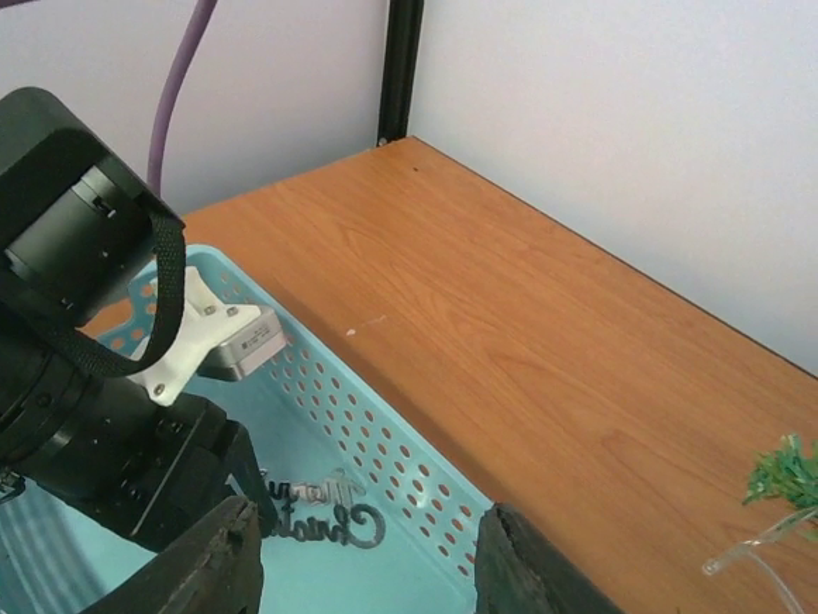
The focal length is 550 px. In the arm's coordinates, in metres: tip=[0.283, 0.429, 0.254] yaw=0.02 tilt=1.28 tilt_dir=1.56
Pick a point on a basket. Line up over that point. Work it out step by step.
Basket: at (16, 569)
Going straight down, the gripper lands: below the image
Offset right in the image ~ -0.179 m
Offset up in the image ~ 0.077 m
Image right, in the arm's axes = (cos(yaw), sin(yaw)) = (cos(0.02), sin(0.02)) = (1.000, 0.020)
Image up, in the arm's axes = (-sin(yaw), cos(yaw)) = (-0.020, 1.000)
Move = offset right * image right + offset up * image up = -0.179 * (1.000, 0.020) + 0.077 * (-0.020, 1.000) = (-0.181, 0.073) m
New position = tip + move = (0.283, 0.429) + (-0.181, 0.073) = (0.102, 0.502) m
Distance to move = sqrt((-0.181)**2 + 0.073**2) = 0.195 m
Lined up to begin with (within 0.02 m)? 0.195 >= 0.02, so no
